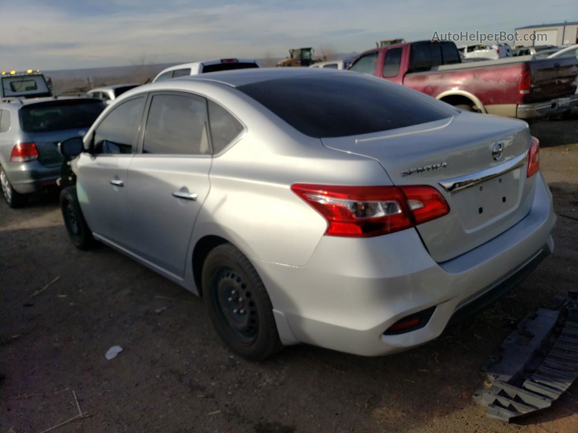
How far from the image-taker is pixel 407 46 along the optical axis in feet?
32.1

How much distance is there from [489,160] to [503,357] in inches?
43.6

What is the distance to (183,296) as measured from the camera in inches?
161

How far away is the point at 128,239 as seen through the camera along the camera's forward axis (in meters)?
4.03

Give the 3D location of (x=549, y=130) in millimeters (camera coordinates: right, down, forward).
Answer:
(5393, -1779, 10320)

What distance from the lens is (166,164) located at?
3363 mm

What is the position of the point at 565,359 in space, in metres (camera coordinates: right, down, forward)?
(1.47, 0.76, 2.66)

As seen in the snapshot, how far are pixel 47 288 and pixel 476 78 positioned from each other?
7213 millimetres

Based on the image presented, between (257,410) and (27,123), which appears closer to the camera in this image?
(257,410)

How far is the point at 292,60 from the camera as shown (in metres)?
35.8

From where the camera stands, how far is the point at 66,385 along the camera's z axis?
3.04m

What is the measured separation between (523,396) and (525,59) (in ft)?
24.0

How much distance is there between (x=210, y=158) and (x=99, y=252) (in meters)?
2.83

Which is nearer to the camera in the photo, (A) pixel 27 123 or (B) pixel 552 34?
(A) pixel 27 123

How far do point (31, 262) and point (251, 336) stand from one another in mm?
3376

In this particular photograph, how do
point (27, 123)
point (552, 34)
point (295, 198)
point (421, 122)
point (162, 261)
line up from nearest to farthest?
point (295, 198) < point (421, 122) < point (162, 261) < point (27, 123) < point (552, 34)

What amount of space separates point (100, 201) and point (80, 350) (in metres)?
1.41

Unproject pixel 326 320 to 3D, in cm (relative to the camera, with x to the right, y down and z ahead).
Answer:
(18, 50, 241)

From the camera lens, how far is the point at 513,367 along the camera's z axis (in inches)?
105

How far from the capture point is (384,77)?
998 centimetres

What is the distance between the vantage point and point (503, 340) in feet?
9.85

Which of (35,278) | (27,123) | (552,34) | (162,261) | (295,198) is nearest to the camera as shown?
(295,198)

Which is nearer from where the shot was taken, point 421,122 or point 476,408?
point 476,408
